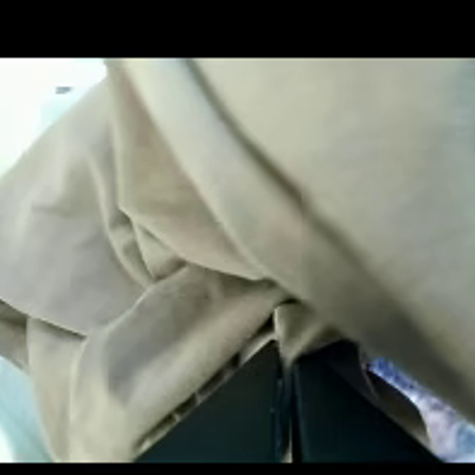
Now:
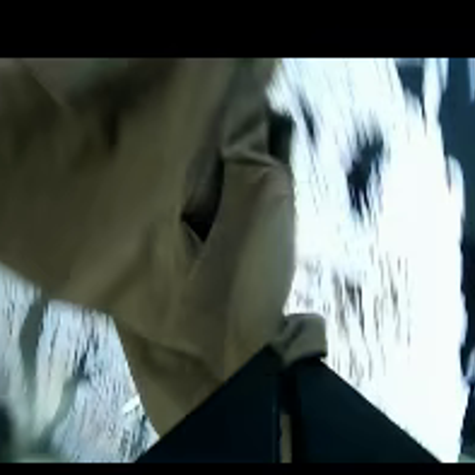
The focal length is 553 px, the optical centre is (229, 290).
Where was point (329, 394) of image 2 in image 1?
on the gripper
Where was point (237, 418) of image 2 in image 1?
on the gripper
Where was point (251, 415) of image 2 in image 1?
on the gripper
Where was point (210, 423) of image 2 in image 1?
on the gripper
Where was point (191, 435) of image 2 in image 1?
on the gripper
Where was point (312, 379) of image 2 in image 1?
on the gripper
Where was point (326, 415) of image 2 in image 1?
on the gripper
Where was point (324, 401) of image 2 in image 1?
on the gripper
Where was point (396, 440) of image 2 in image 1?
on the gripper
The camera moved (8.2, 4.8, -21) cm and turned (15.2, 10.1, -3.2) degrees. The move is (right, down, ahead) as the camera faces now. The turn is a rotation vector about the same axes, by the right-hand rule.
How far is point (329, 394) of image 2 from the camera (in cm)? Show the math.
In image 1: it moves with the camera, so can't triangulate
Depth ≈ 12.5 cm
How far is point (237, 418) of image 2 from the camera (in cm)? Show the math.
In image 1: it moves with the camera, so can't triangulate
Depth ≈ 11.3 cm
